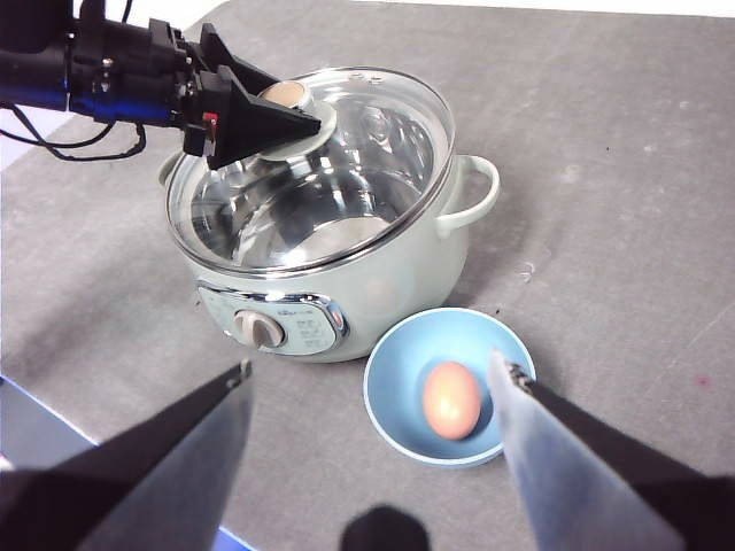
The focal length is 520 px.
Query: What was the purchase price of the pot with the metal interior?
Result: The purchase price of the pot cannot be determined from the photo.
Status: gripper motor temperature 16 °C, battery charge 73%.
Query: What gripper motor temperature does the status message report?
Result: The status message reports a gripper motor temperature of 16 °C.
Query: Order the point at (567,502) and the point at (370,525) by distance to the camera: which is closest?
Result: The point at (567,502)
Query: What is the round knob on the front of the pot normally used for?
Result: It is normally used to select or adjust the cooking setting of the appliance.
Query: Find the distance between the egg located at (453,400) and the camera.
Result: 368 millimeters
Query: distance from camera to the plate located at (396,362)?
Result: 399 millimeters
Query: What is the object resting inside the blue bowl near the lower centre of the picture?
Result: It is an egg.
